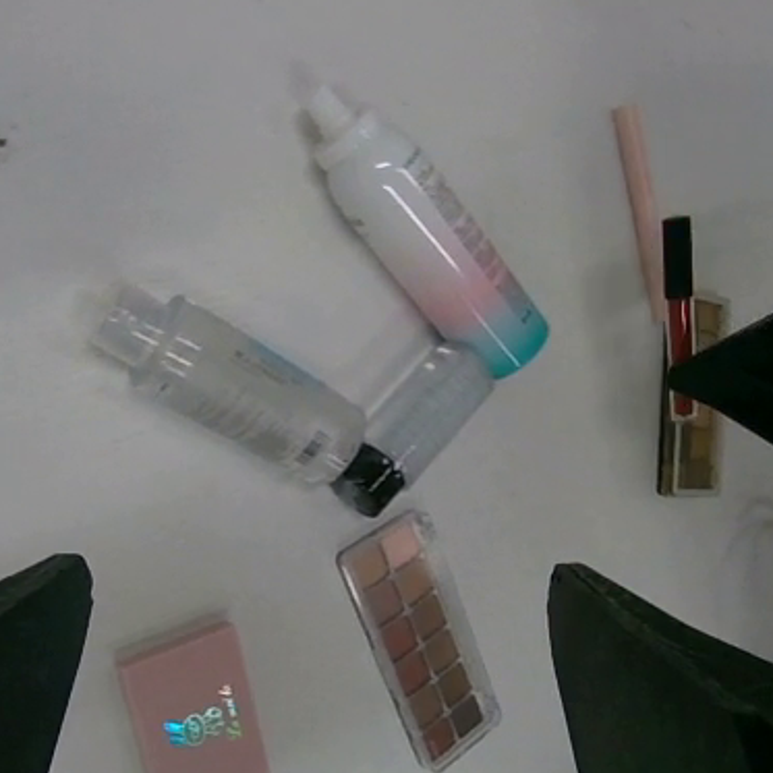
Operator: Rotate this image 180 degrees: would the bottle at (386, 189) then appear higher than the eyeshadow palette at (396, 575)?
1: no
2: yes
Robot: 1
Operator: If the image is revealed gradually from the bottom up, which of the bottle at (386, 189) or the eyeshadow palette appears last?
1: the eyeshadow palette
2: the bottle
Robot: 2
